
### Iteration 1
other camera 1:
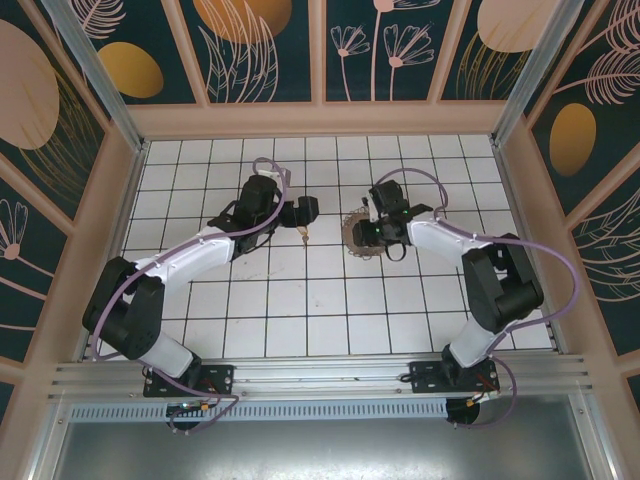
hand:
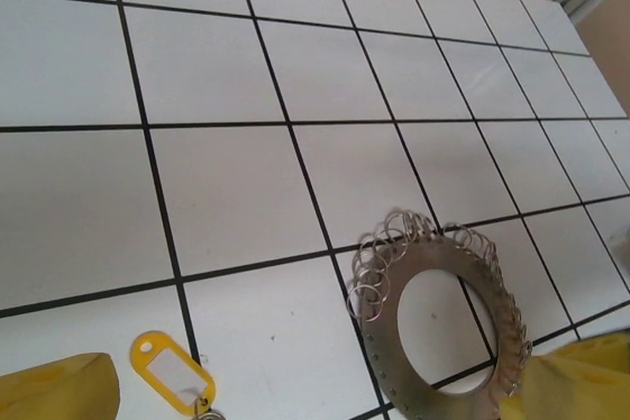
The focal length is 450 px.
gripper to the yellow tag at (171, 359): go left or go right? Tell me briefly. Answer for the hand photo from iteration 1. Left for the yellow tag at (171, 359).

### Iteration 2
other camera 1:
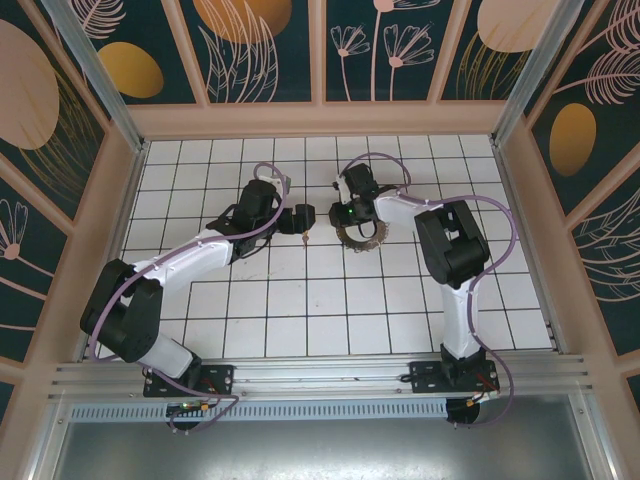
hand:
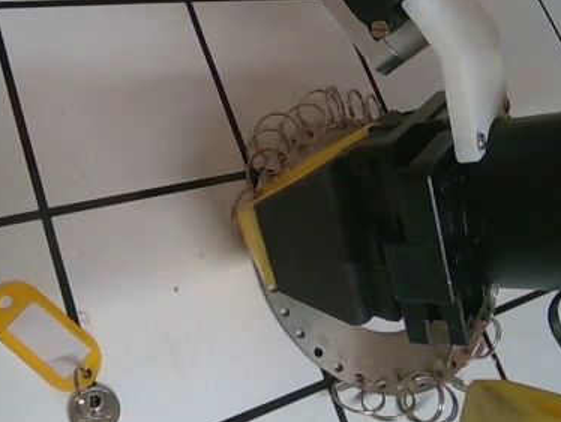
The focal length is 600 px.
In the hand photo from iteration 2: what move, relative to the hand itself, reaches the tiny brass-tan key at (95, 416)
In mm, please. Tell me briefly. The move is 41 mm to the left, 97 mm down and 88 mm forward.
